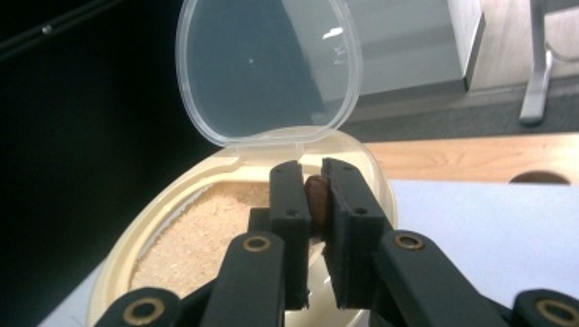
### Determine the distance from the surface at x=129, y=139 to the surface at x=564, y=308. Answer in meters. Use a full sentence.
The vector from the surface at x=129, y=139 to the surface at x=564, y=308 has a length of 1.305 m.

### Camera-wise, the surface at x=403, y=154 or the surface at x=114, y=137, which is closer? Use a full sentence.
Between the surface at x=403, y=154 and the surface at x=114, y=137, the one closer to the camera is the surface at x=403, y=154.

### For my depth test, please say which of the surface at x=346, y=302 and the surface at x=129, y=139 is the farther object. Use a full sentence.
Checking the surface at x=346, y=302 against the surface at x=129, y=139, the farther from the camera turns out to be the surface at x=129, y=139.

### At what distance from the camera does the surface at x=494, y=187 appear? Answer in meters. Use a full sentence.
The distance between the lens and the surface at x=494, y=187 is 0.333 m.

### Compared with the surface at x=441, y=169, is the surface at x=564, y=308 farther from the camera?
Nope.

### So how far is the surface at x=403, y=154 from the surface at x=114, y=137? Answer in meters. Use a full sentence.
From the surface at x=403, y=154 to the surface at x=114, y=137 it is 1.032 m.

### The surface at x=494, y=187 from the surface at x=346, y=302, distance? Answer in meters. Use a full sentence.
The actual distance between the surface at x=494, y=187 and the surface at x=346, y=302 is close to 0.312 m.

